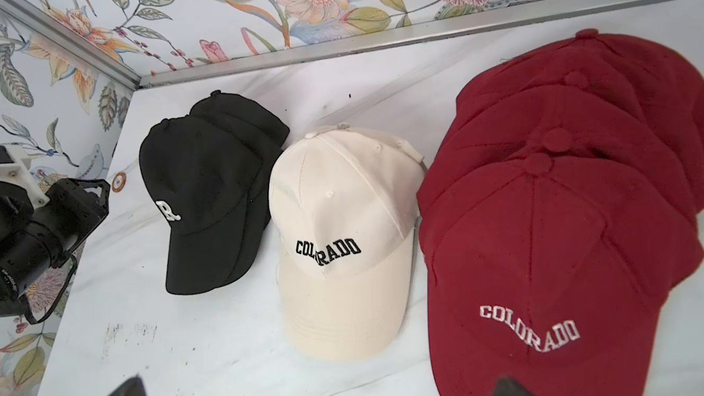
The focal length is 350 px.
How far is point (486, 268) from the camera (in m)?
0.25
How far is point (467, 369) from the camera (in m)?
0.32
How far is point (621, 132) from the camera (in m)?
0.23
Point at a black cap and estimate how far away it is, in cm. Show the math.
Position in the image: (198, 166)
Edge pixels: (191, 115), (226, 282)
Span in the image = sqrt((226 - 191)^2 + (282 - 115)^2) = 171 px
Actual span: about 22.4 cm
Distance from the camera = focal length * actual span / span in the image = 350 * 22.4 / 171 = 45.8 cm
